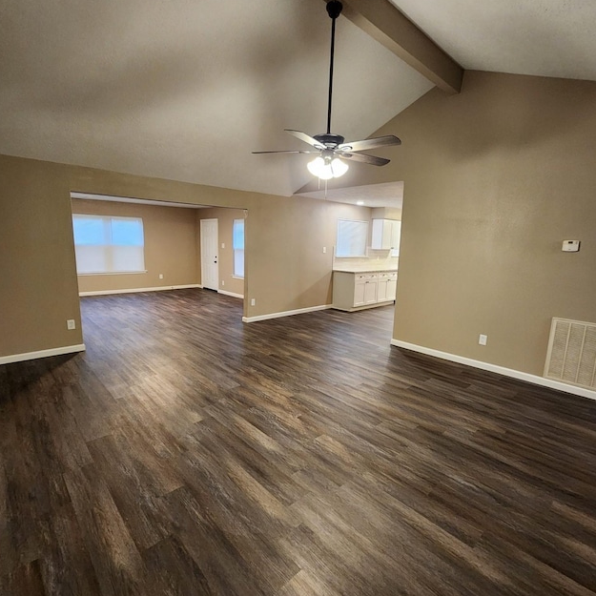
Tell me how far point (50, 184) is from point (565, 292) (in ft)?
19.1

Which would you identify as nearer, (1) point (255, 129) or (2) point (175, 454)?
(2) point (175, 454)

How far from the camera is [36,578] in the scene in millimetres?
1466

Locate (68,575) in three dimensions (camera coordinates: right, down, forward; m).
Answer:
(-1.03, 1.24, 1.48)

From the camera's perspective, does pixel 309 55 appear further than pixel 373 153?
No

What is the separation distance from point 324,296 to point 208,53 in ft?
16.4

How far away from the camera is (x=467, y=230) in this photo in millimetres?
4066

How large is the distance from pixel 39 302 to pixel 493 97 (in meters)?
5.76

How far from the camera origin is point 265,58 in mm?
3212

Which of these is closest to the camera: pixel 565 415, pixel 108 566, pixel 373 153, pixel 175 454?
pixel 108 566

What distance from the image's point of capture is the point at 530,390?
3510mm

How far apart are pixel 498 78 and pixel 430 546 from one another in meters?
4.45

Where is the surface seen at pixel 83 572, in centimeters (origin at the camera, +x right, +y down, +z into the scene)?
(-97, 124, 150)

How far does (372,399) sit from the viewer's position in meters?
3.20

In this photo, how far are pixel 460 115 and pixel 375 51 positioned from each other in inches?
50.6

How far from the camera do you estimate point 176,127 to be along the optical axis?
12.4ft

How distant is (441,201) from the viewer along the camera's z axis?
4259 mm

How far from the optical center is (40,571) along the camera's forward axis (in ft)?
4.91

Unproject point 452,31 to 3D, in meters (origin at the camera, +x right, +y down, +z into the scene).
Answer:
(1.36, -2.35, 2.93)

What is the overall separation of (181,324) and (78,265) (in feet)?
13.2

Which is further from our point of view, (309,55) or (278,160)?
(278,160)

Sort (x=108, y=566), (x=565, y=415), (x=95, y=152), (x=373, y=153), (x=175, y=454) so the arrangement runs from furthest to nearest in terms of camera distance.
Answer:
(x=373, y=153), (x=95, y=152), (x=565, y=415), (x=175, y=454), (x=108, y=566)

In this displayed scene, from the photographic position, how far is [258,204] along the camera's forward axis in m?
5.81
